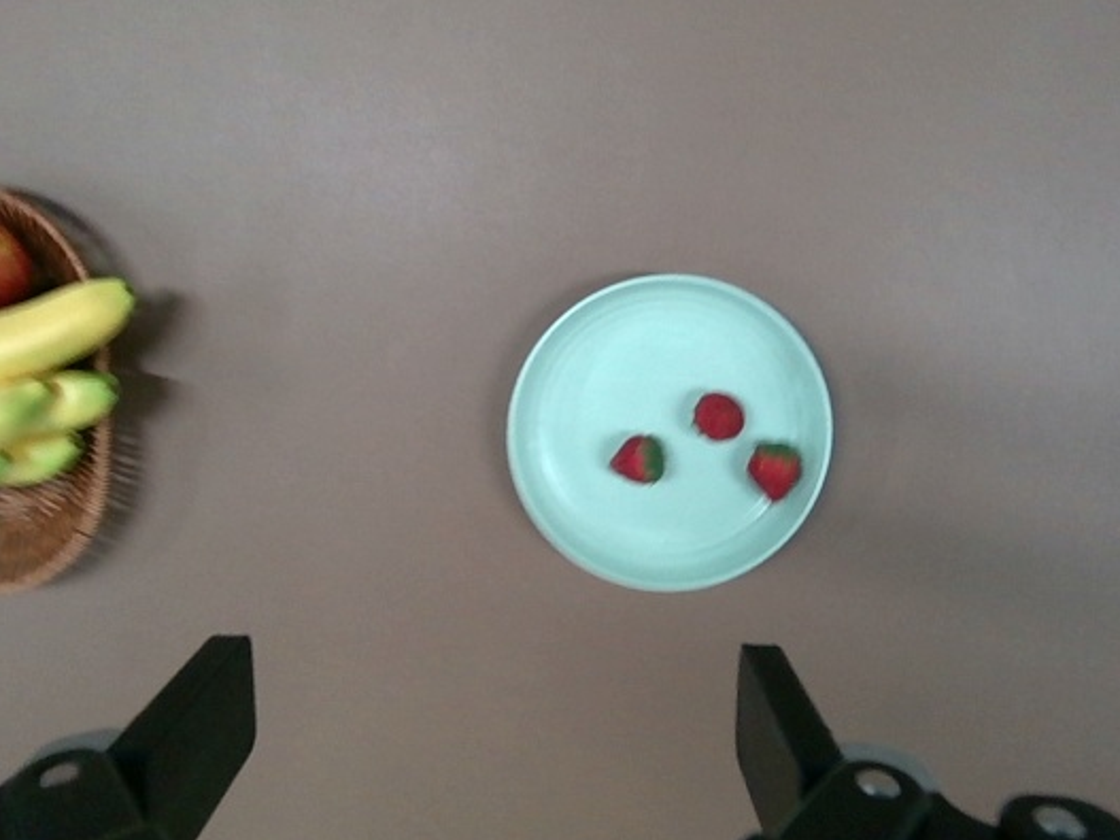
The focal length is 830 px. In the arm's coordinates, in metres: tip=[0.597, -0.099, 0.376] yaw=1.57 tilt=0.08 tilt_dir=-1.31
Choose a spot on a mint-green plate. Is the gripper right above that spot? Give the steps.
Mint-green plate: at (623, 364)
Going straight down, the gripper lands at: (578, 412)
Error right in the picture ~ 0.029 m
Error up in the picture ~ 0.031 m
Picture right, in the arm's axes = (cos(yaw), sin(yaw)) = (cos(1.57), sin(1.57)) = (0.001, 1.000)
Picture up, in the arm's axes = (-sin(yaw), cos(yaw)) = (-1.000, 0.001)
Move = error right * picture right + error up * picture up = 0.029 * (0.001, 1.000) + 0.031 * (-1.000, 0.001) = (-0.031, 0.029) m
Target = tip + move = (0.597, -0.099) + (-0.031, 0.029) = (0.566, -0.070) m
Length of the move = sqrt((-0.031)**2 + 0.029**2) = 0.042 m
Lined up (within 0.02 m)? 0.042 >= 0.02, so no
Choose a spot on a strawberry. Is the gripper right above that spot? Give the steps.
Strawberry: at (776, 464)
Going straight down, the gripper lands at: (578, 412)
Error right in the picture ~ 0.120 m
Error up in the picture ~ -0.027 m
Picture right, in the arm's axes = (cos(yaw), sin(yaw)) = (cos(1.57), sin(1.57)) = (0.001, 1.000)
Picture up, in the arm's axes = (-sin(yaw), cos(yaw)) = (-1.000, 0.001)
Move = error right * picture right + error up * picture up = 0.120 * (0.001, 1.000) + (-0.027) * (-1.000, 0.001) = (0.027, 0.120) m
Target = tip + move = (0.597, -0.099) + (0.027, 0.120) = (0.624, 0.021) m
Length of the move = sqrt(0.027**2 + 0.120**2) = 0.123 m
Lined up (within 0.02 m)? 0.123 >= 0.02, so no
